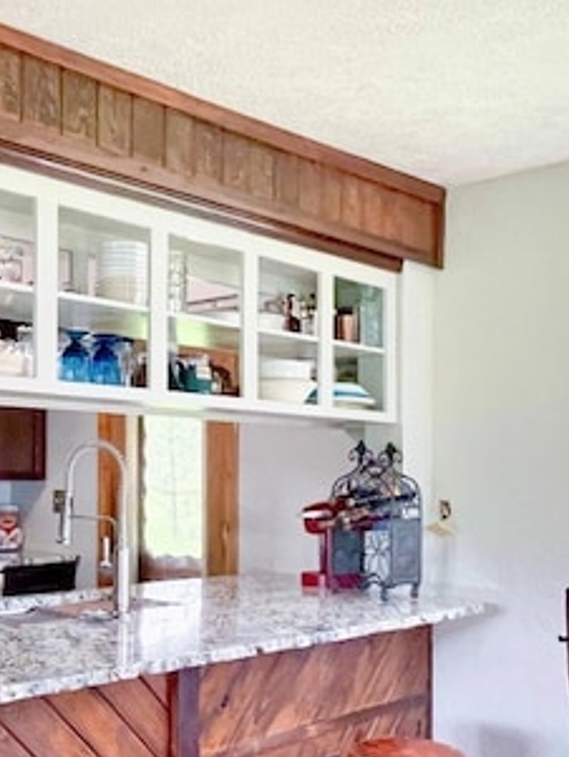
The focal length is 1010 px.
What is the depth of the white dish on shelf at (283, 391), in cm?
343.6
